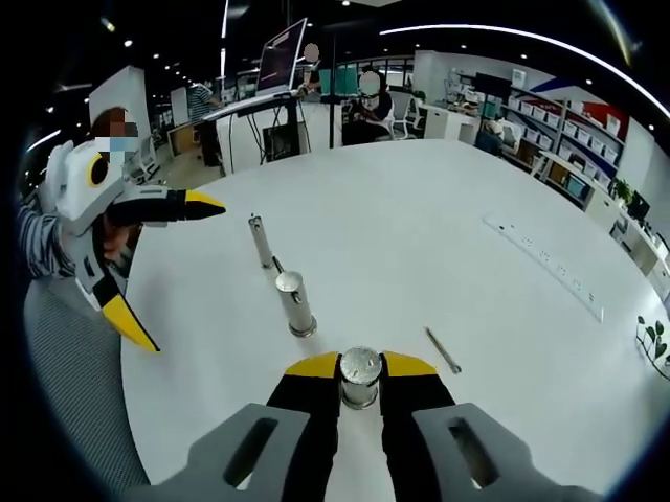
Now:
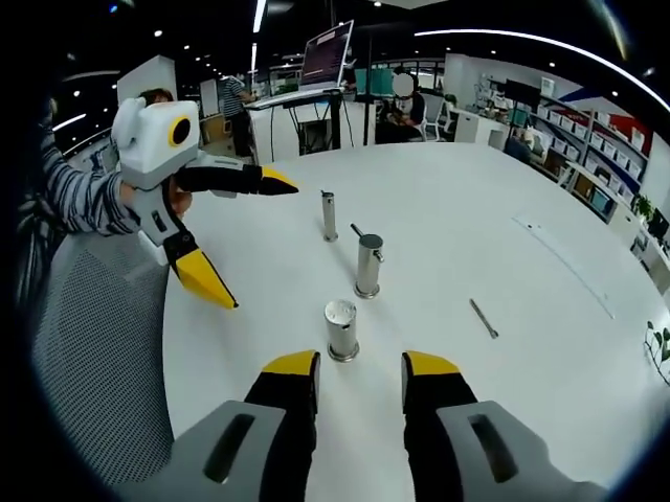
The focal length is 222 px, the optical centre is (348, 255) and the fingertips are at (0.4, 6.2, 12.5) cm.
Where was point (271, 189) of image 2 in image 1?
[199, 213]
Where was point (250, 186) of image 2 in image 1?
[179, 212]
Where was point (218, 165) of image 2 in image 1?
[143, 196]
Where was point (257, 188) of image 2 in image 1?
[184, 214]
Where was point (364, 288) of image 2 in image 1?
[298, 326]
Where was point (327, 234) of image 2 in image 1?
[263, 261]
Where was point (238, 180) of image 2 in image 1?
[165, 208]
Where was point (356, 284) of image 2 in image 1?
[289, 323]
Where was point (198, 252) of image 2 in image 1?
[118, 298]
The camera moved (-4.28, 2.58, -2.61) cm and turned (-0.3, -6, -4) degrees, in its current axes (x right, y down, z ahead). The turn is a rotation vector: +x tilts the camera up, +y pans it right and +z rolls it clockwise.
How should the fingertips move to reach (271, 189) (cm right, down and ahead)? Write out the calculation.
Same point in image 1: (199, 213)
Lens distortion: too large to triangulate
Depth by eye ~ 23.1 cm
Right of the camera ~ -8.7 cm
Down from the camera ~ -7.4 cm
Offset = (right, down, depth) - fingertips = (-8.7, -7.4, 23.1) - (0.4, 6.2, 12.5) = (-9.1, -13.6, 10.6) cm
Would closing now pinch that exact spot? no
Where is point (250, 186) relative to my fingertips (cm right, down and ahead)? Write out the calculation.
Same point in image 1: (179, 212)
Lens distortion: too large to triangulate
Depth by eye ~ 22.0 cm
Right of the camera ~ -10.9 cm
Down from the camera ~ -7.6 cm
Offset = (right, down, depth) - fingertips = (-10.9, -7.6, 22.0) - (0.4, 6.2, 12.5) = (-11.3, -13.8, 9.5) cm
Would closing now pinch that exact spot? no
